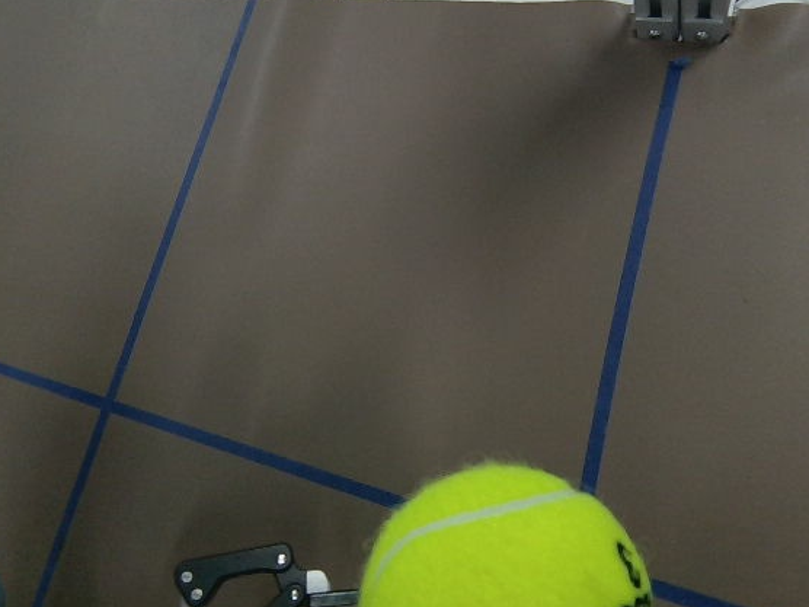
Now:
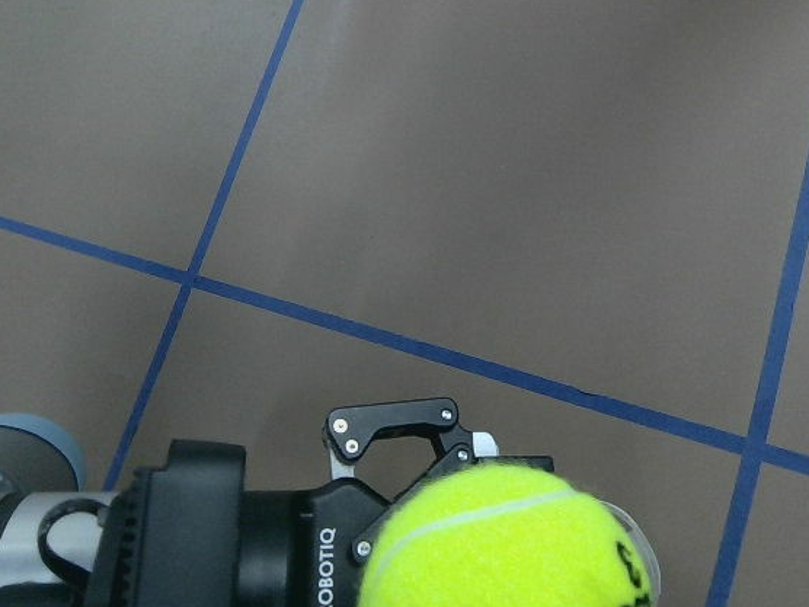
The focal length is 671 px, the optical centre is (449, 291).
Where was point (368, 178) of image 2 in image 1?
[262, 310]
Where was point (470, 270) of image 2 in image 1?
[348, 397]
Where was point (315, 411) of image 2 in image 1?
[215, 530]
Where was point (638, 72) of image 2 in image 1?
[489, 213]
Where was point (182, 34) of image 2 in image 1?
[102, 171]
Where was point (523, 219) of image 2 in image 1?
[393, 350]
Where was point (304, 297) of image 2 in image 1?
[207, 423]
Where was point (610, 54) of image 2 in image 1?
[466, 197]
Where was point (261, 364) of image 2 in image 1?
[169, 486]
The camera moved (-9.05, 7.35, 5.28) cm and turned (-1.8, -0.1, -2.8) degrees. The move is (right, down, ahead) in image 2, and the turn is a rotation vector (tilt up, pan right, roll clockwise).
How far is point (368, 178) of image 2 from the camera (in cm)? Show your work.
Same point in image 1: (262, 310)
Lens distortion: small
With the camera's turn undone = (262, 310) rotated by (1.8, 0.1, 2.8) degrees = (263, 280)
Shift in x = 263 - 368 = -105 px
Pixels from centre = 263 - 449 = -186 px
Depth = (focal length * move right - pixels from centre * move ahead) / shift = (671 * (-9.05) - (-186) * 5.28) / (-105) = (-6072.55 - (-982.08)) / (-105) = -5090.47 / (-105) = 48.5 cm
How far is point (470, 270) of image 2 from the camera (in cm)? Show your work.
Same point in image 1: (348, 397)
Lens distortion: small
With the camera's turn undone = (348, 397) rotated by (1.8, 0.1, 2.8) degrees = (345, 370)
Shift in x = 345 - 470 = -125 px
Pixels from centre = 345 - 449 = -104 px
Depth = (focal length * move right - pixels from centre * move ahead) / shift = (671 * (-9.05) - (-104) * 5.28) / (-125) = (-6072.55 - (-549.12)) / (-125) = -5523.43 / (-125) = 44.2 cm
